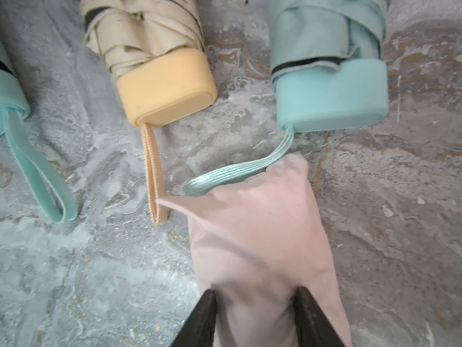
Suppose the pink sleeve at <255, 231> gets towed away from the mint umbrella at <326, 64>. Which side of the pink sleeve at <255, 231> is at the front, right or left?

left

Which side of the pink sleeve at <255, 231> is the cream umbrella at <152, 48> not on, right or left?

right

Looking at a see-through print of this image from the printed side, is the cream umbrella at <152, 48> to the right or left of the mint umbrella at <326, 64>?

left

